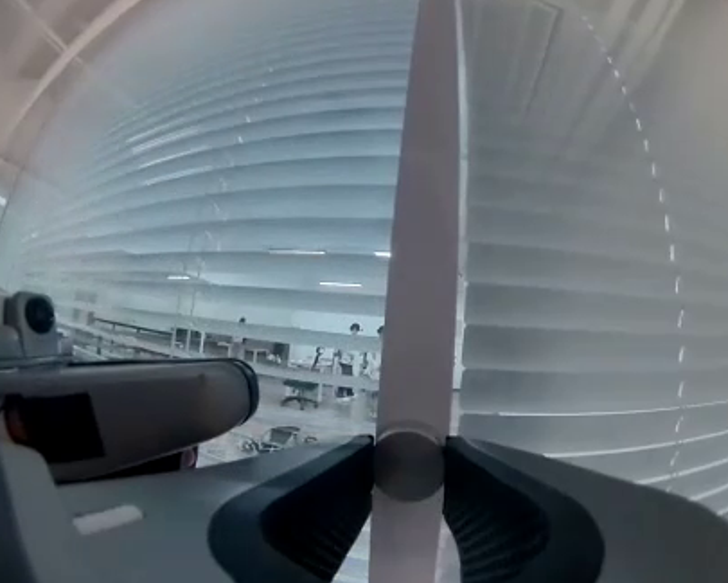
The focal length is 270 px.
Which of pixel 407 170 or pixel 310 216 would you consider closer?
pixel 407 170

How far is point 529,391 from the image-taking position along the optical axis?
4.89 inches

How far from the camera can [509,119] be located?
159 mm

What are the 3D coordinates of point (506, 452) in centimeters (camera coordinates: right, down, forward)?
(4.6, 5.5, 7.4)

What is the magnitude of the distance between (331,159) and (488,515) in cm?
21.9

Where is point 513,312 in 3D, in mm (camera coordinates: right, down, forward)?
(82, 11, 136)

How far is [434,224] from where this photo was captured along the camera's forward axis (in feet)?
0.36

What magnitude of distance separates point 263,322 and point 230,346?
1.19 inches

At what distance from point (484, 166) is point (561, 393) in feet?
0.48

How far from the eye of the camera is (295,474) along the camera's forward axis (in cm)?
7.1

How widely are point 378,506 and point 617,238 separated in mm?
205

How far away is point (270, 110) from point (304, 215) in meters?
0.12

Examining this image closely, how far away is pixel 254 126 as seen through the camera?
0.718 ft

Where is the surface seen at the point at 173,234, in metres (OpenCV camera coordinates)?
(-0.165, -0.049, 0.214)

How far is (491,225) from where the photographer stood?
148 millimetres

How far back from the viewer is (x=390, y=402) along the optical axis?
0.329 feet

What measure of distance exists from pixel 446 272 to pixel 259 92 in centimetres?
26.2

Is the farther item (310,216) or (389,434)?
(310,216)

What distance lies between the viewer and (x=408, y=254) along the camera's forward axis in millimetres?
110

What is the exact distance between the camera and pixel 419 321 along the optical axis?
10.4 cm

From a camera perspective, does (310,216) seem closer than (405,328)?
No
